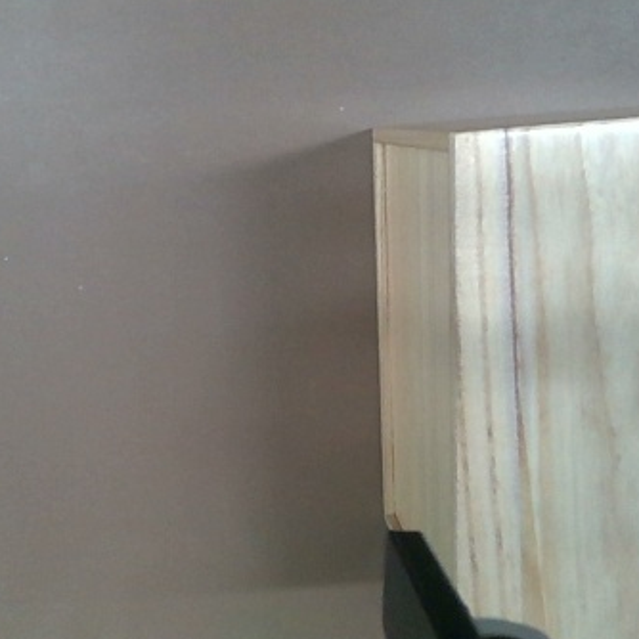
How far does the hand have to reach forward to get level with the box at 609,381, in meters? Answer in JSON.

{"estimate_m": 0.255}

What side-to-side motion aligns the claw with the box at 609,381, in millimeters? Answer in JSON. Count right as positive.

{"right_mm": 234}

